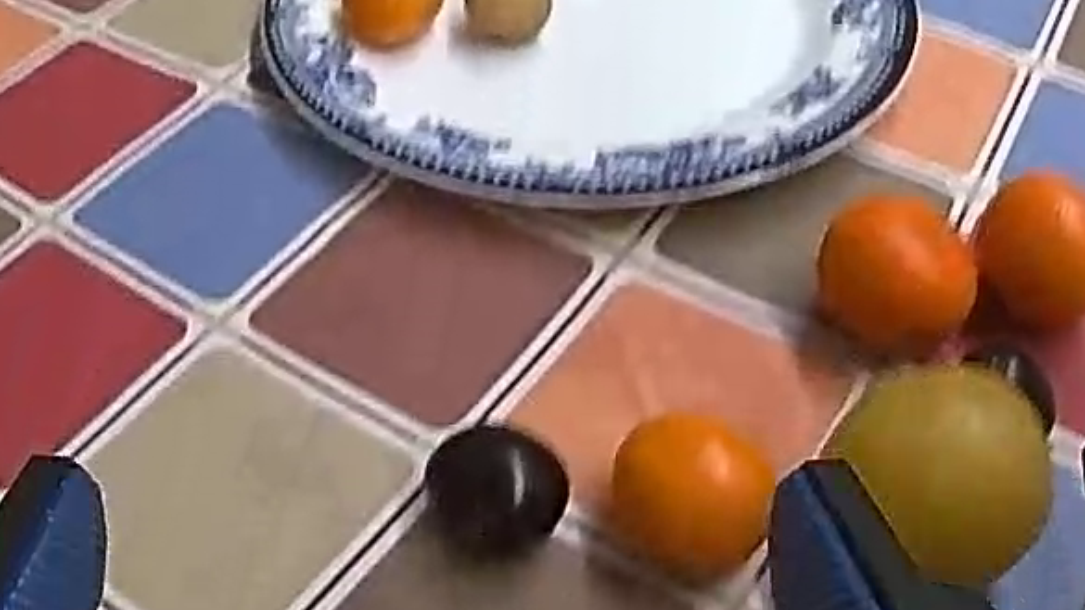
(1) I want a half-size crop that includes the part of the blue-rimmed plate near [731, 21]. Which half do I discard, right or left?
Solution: Left.
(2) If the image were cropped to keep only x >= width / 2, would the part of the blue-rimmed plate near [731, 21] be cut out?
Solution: No.
